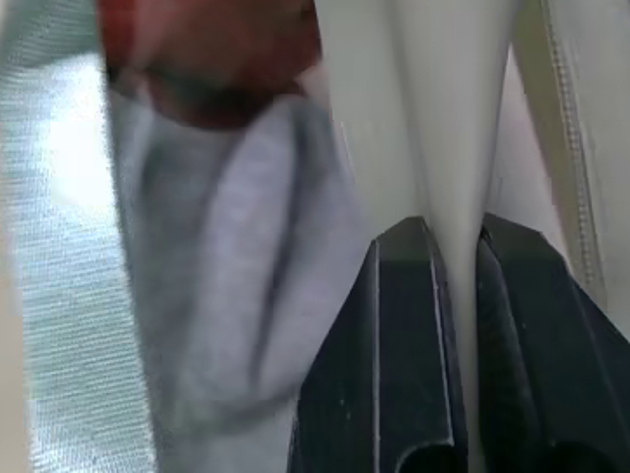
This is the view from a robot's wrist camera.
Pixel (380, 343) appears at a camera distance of 67 mm.
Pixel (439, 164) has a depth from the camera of 85 mm.
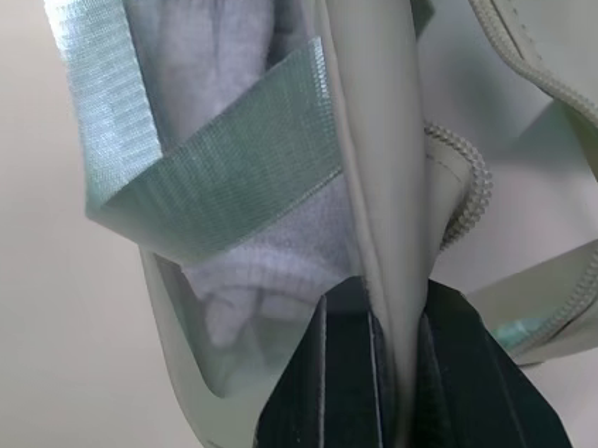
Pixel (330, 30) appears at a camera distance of 79 mm.
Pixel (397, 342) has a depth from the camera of 71 mm.
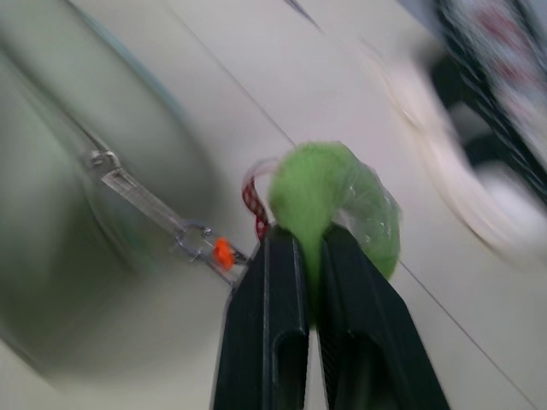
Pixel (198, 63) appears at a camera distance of 332 mm.
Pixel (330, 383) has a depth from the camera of 70 mm.
